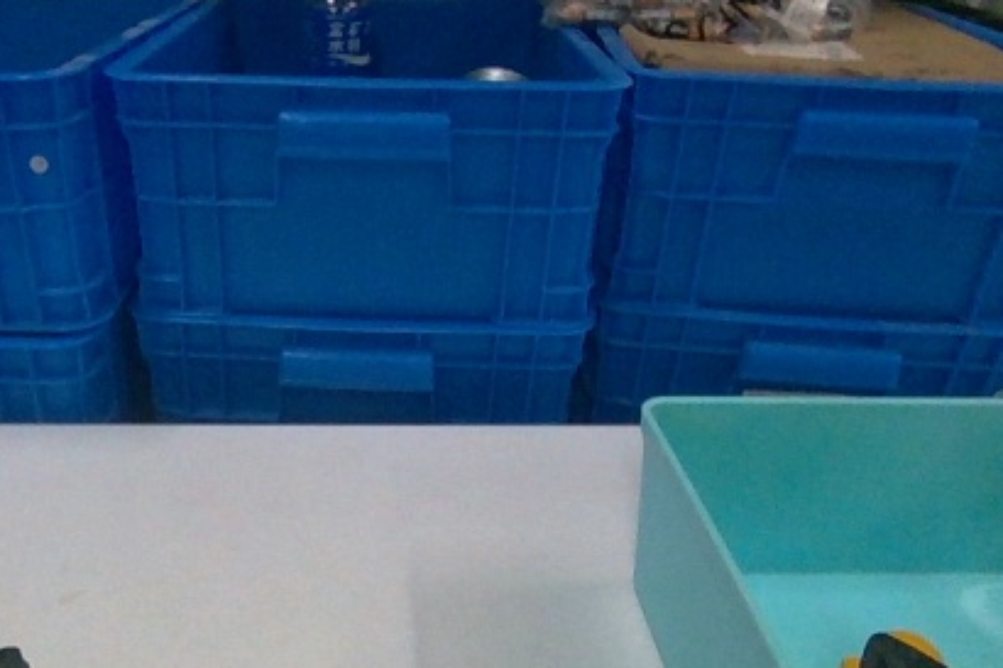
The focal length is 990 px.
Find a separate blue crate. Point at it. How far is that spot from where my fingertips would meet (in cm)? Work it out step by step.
Where the fingertips would meet: pixel (446, 662), depth ≈ 10.0 cm
Separate blue crate: pixel (417, 192), depth ≈ 61.2 cm
Ahead = object depth − fingertip depth = 61.2 − 10.0 = 51.2 cm
Right of the fingertips ≈ 2.6 cm
Down from the fingertips ≈ -17.6 cm
Straight-line distance = √(ahead² + right² + down²) = √(51.2² + 2.6² + (-17.6)²) = 54.2 cm
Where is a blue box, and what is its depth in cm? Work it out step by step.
Pixel: (221, 370)
Edge pixels: (148, 365), (572, 377)
Span in pixels = √((572 − 148)² + (377 − 365)²) = 424 px
True span ≈ 29.1 cm
Depth = focal length × true span ÷ span in pixels = 990 × 29.1 ÷ 424 = 67.9 cm
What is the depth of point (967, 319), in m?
0.672
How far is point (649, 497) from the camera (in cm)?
45.2
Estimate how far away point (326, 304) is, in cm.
65.5
